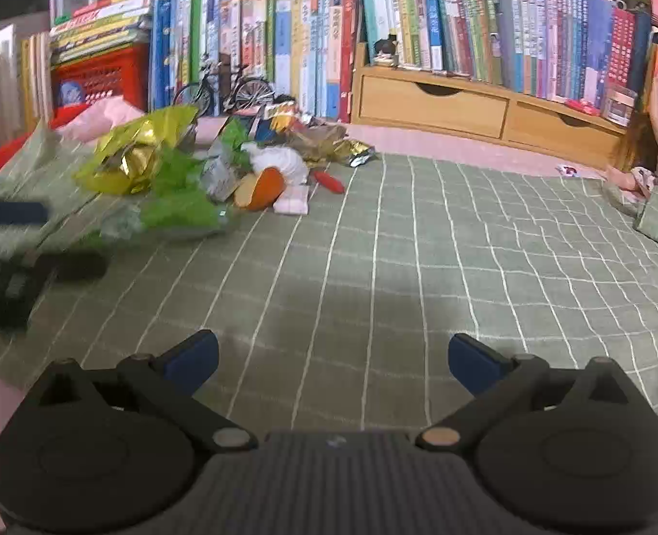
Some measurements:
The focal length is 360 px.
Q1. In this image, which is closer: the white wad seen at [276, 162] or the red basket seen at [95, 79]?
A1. the white wad

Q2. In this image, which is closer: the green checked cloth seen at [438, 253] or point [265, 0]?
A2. the green checked cloth seen at [438, 253]

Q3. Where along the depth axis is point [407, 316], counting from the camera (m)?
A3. 0.197 metres

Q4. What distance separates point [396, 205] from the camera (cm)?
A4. 29.8 centimetres

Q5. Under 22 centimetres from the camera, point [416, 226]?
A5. no

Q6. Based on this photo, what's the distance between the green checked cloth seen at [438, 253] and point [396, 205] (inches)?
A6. 2.8 inches

